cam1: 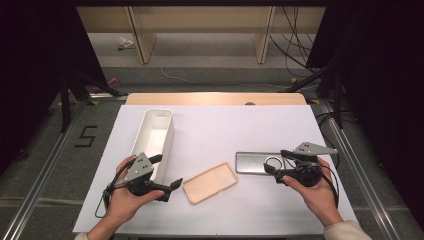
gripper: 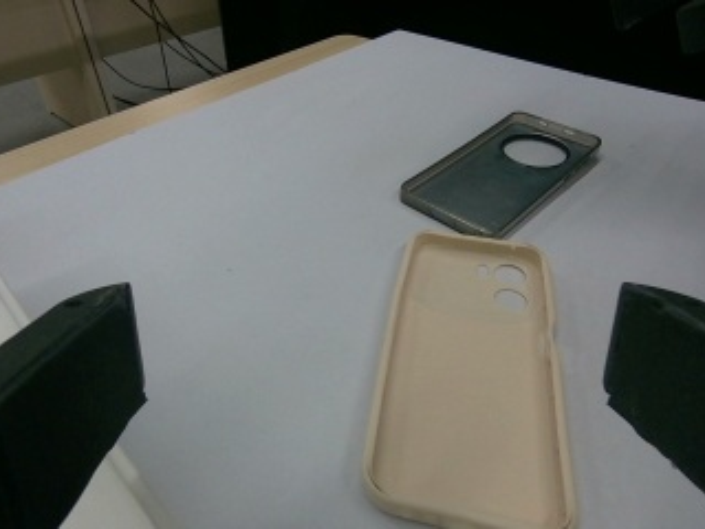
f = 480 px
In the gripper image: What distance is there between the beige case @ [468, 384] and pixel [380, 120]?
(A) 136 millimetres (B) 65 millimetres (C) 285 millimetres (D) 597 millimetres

C

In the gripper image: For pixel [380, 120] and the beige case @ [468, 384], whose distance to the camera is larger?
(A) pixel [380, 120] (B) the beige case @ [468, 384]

A

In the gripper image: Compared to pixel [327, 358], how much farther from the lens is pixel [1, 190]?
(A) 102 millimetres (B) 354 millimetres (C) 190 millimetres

A

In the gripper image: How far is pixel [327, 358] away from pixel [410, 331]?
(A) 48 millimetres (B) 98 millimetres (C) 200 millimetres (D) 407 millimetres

A

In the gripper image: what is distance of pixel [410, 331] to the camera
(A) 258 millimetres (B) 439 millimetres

A

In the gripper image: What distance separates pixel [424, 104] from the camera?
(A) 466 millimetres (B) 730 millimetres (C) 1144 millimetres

A

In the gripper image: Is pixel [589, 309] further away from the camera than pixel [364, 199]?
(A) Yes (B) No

B

